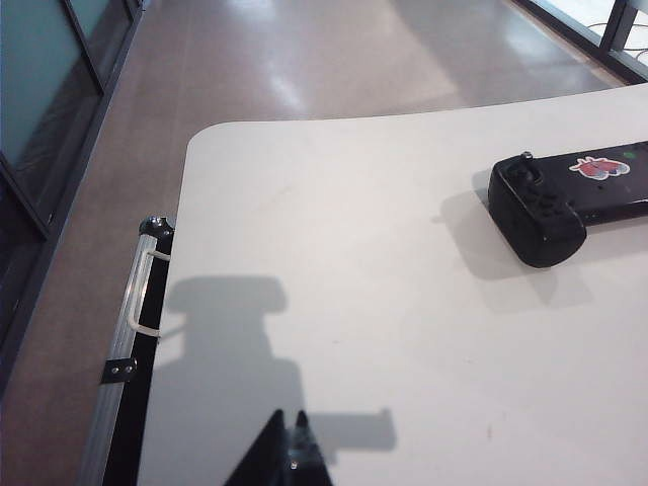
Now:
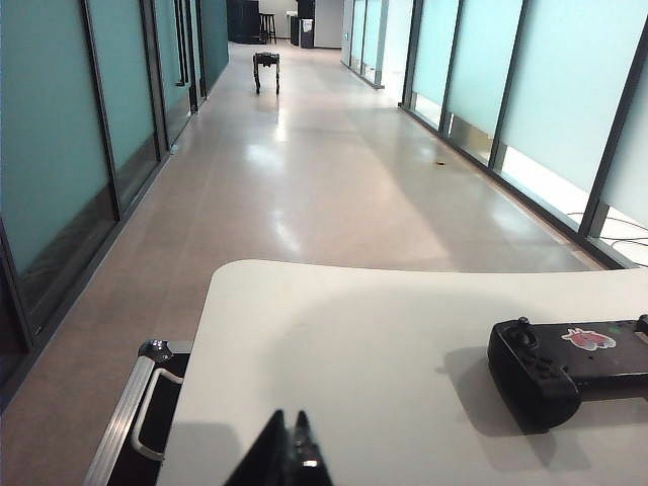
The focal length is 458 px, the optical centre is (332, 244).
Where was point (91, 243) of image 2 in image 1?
[80, 123]
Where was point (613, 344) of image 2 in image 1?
[626, 170]
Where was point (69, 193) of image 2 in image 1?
[41, 72]
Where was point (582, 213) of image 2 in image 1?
[605, 23]
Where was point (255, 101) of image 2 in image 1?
out of view
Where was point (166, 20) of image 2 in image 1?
out of view
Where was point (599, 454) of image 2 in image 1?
[604, 286]
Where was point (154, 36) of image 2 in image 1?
out of view
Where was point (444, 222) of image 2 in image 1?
[452, 52]
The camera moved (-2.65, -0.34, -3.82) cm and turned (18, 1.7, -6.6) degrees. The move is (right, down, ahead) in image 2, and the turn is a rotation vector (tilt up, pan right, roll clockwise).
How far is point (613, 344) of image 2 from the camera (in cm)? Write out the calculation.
Match in image 1: (626, 170)
Lens distortion: small
With the camera's turn undone = (626, 170) rotated by (-18, -1.7, 6.6) degrees = (608, 348)
Parallax in x = 608 - 613 = -5 px, too small to triangulate
Depth by eye ≈ 45.5 cm
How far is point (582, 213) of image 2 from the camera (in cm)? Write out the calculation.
Match in image 1: (605, 23)
Lens distortion: small
With the camera's turn undone = (605, 23) rotated by (-18, -1.7, 6.6) degrees = (579, 211)
Parallax in x = 579 - 582 = -3 px, too small to triangulate
Depth by eye ≈ 241.6 cm
